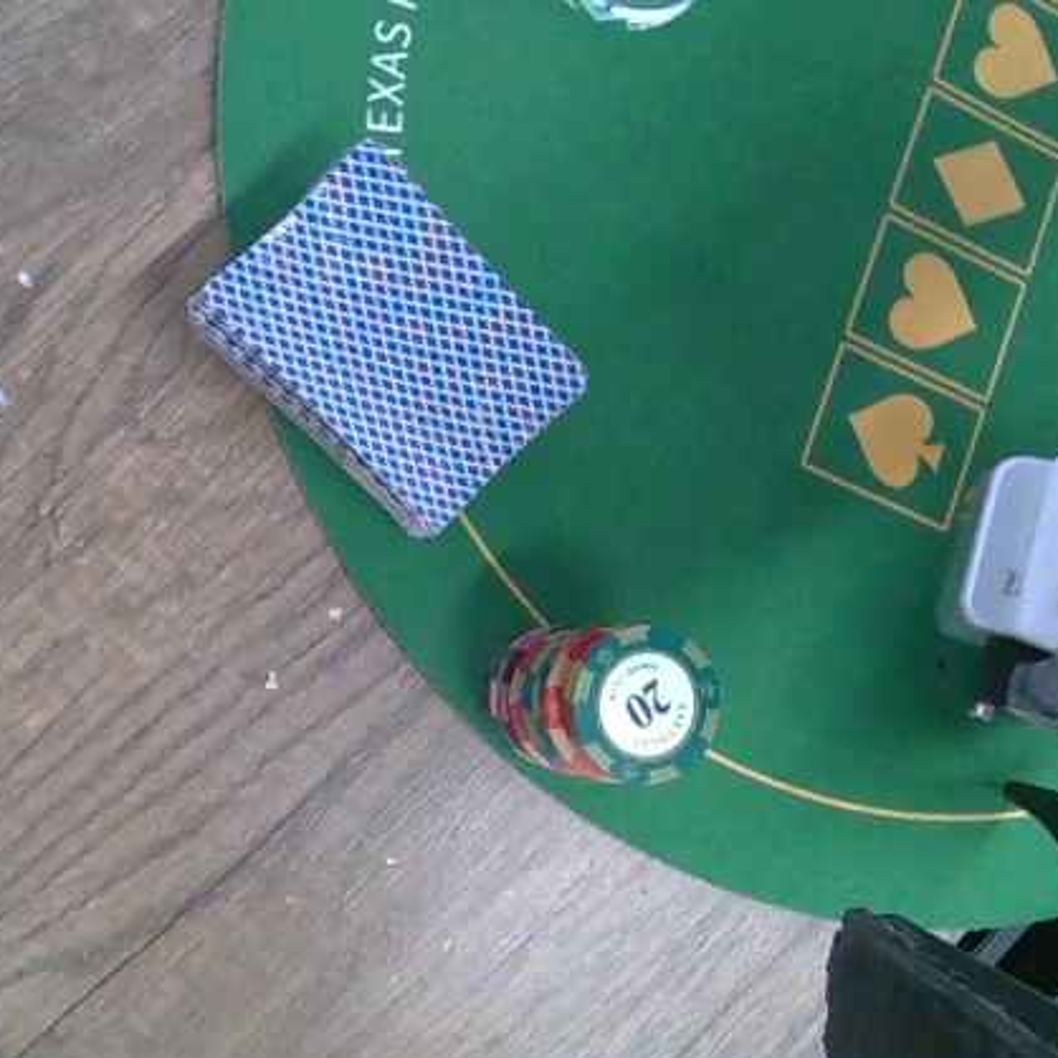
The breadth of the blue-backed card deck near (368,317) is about 8.4cm.
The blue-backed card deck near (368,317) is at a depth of 25.5cm.
